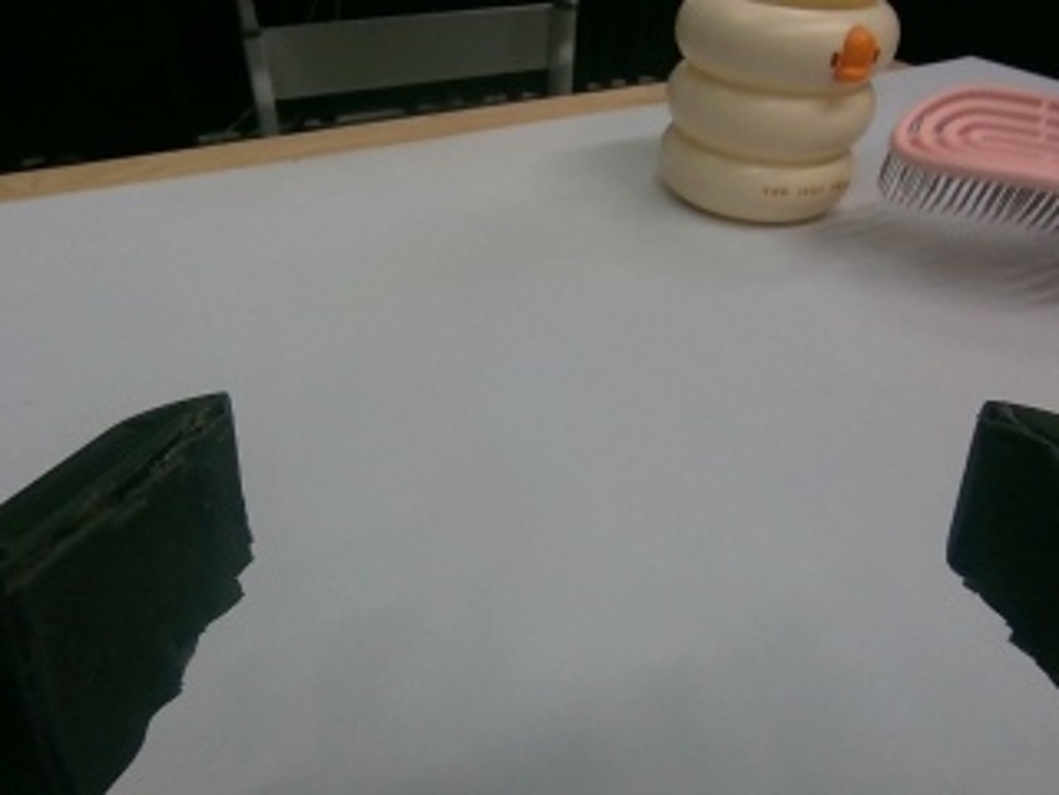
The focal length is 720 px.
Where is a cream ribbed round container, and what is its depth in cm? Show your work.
Pixel: (769, 94)
Endpoints: (671, 93), (871, 118)
Span in the image = sqrt((871 - 671)^2 + (118 - 93)^2) = 202 px
Physical span: about 9.6 cm
Distance = focal length * physical span / span in the image = 720 * 9.6 / 202 = 34.2 cm
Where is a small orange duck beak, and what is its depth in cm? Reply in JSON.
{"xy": [852, 61], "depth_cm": 31.1}
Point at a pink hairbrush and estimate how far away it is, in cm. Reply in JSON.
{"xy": [1014, 157], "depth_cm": 30.8}
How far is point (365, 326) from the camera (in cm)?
28.9
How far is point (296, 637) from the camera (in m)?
0.182
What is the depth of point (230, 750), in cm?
16.0
